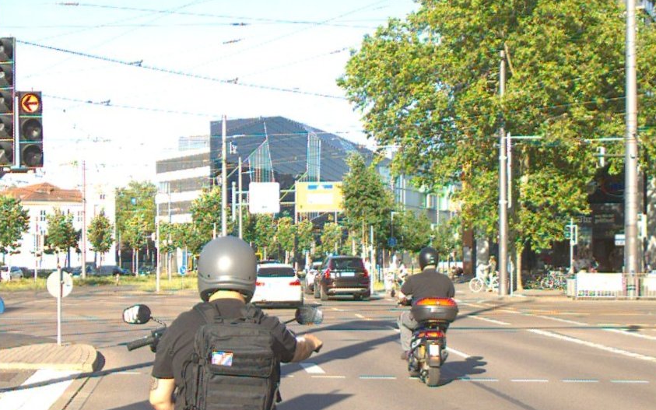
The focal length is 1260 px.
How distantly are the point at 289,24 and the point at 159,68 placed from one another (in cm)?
593

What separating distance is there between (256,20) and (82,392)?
10.4m

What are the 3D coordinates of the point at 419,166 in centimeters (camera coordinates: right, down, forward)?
(489, -199, 6917)

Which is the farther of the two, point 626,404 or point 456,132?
point 456,132

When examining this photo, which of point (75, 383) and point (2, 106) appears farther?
point (75, 383)

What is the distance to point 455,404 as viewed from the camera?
1378 cm

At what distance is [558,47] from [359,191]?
16.8m

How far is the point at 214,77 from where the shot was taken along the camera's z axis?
32781 millimetres

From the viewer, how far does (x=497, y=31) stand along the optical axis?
63626 millimetres

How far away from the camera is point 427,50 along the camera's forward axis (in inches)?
2451

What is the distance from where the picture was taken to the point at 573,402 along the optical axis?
47.7ft

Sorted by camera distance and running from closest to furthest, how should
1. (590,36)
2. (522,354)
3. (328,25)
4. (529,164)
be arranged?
(522,354) < (328,25) < (590,36) < (529,164)

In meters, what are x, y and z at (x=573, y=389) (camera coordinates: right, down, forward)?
(3.06, 2.22, 16.03)

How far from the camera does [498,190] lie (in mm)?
67109

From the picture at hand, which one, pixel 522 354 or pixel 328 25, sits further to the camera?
pixel 328 25

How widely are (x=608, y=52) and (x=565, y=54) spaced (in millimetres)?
2026

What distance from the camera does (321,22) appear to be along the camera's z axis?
82.9 feet

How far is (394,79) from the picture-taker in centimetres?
6707

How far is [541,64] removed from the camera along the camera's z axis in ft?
202

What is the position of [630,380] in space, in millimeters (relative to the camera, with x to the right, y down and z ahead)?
(4046, 2264, 17222)

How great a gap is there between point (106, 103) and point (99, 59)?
669 cm

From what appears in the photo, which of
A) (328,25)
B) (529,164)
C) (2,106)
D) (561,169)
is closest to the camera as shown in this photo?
(2,106)

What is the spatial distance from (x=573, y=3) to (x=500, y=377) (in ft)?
155
